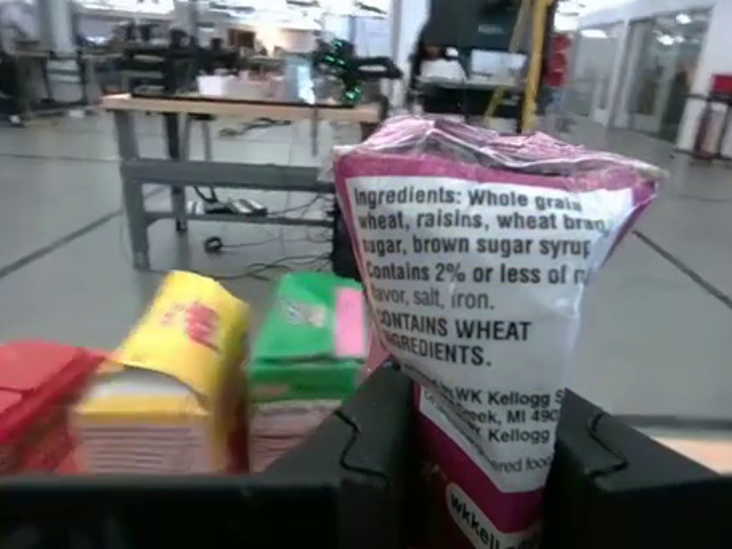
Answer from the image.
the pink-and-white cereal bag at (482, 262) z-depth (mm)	66
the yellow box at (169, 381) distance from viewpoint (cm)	15.6
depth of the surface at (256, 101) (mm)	2282
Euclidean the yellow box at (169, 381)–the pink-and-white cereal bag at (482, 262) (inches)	4.7
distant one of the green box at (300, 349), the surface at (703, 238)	surface at (703, 238)
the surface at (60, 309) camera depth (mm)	2221
